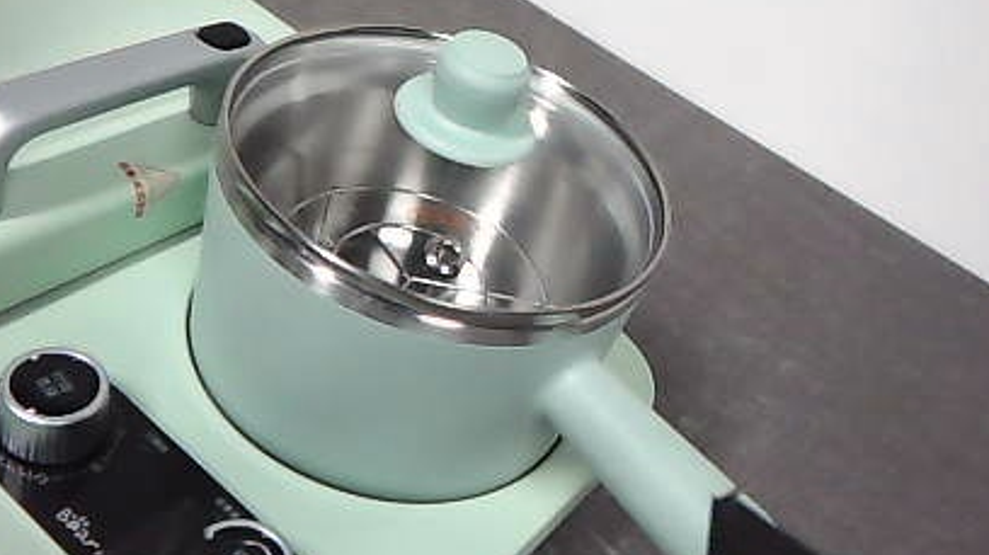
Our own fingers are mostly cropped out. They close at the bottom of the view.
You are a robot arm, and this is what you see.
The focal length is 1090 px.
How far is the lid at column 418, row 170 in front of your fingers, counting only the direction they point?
256 mm
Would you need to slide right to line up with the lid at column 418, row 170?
no
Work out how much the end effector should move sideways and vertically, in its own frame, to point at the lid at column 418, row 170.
left 13 mm; down 30 mm
